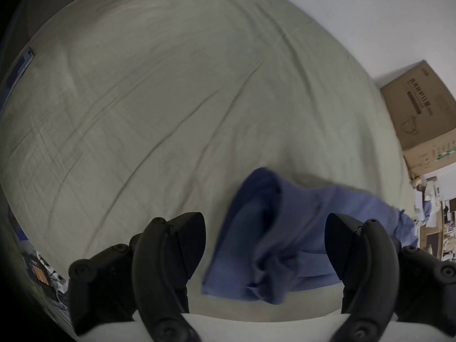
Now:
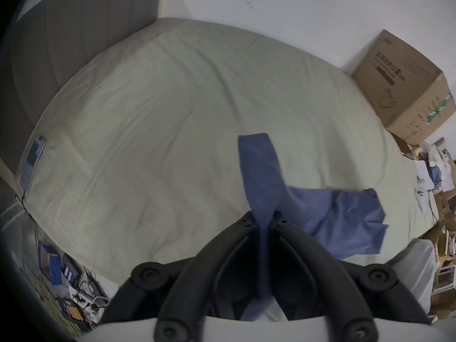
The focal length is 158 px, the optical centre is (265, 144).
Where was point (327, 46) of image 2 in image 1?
[368, 53]
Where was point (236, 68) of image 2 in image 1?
[298, 40]
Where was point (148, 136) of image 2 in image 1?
[194, 77]
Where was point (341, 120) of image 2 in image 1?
[378, 131]
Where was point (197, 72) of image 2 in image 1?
[261, 25]
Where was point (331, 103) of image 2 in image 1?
[371, 111]
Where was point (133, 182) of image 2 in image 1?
[158, 147]
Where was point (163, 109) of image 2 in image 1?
[220, 48]
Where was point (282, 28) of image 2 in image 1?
[334, 19]
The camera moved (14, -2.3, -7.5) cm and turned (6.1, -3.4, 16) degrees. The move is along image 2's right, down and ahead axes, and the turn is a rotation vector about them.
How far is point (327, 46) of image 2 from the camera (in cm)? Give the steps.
In image 1: (368, 53)
Lens distortion: too large to triangulate
Depth: about 94.5 cm
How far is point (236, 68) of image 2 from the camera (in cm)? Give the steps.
In image 1: (298, 40)
Lens distortion: too large to triangulate
Depth: about 49.6 cm
